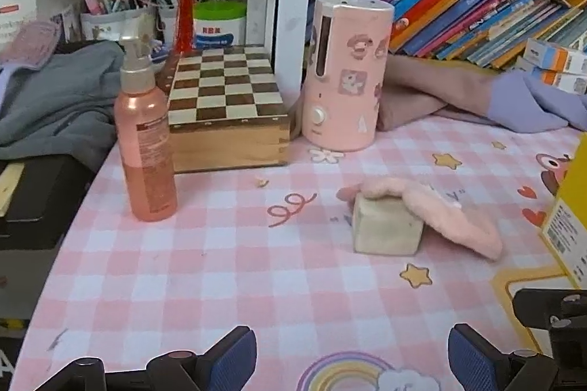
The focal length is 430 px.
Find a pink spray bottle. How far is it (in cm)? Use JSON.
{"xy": [145, 144], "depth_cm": 30.0}
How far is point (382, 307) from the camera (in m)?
0.312
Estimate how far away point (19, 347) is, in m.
0.600
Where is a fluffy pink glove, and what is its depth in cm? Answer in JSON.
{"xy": [439, 215], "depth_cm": 33.5}
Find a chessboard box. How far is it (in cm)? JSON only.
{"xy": [226, 103], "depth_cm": 43.2}
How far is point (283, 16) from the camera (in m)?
0.523
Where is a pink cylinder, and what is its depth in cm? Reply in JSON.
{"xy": [347, 75], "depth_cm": 42.1}
